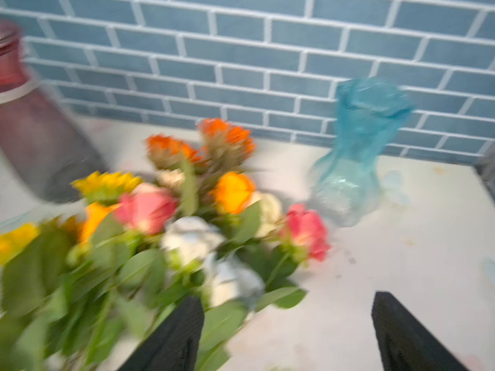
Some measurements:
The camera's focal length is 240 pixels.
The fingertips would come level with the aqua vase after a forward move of 200 mm.
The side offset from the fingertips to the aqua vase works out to 100 mm right.
